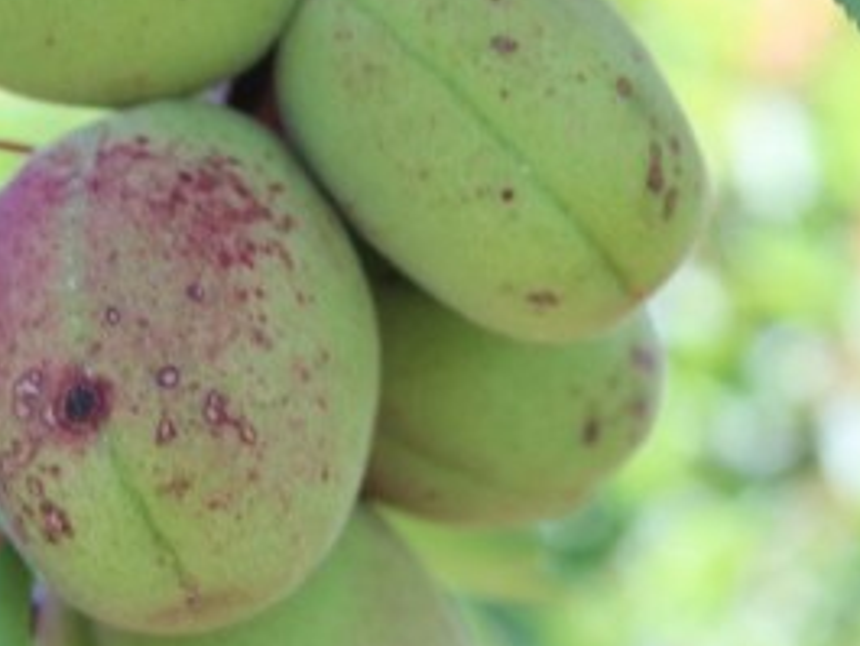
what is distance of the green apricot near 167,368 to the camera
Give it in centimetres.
About 31.3 centimeters from the camera.
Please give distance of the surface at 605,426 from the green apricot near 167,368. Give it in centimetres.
Straight line: 6.2 centimeters.
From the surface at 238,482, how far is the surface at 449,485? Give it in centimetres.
The distance is about 4.9 centimeters.
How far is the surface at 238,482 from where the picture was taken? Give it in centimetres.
It's about 31.2 centimeters away.
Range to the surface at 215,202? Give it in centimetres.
Around 32.6 centimeters.
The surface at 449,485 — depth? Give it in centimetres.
35.7 centimeters or so.
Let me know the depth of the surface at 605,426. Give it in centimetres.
It's roughly 35.9 centimeters from the lens.
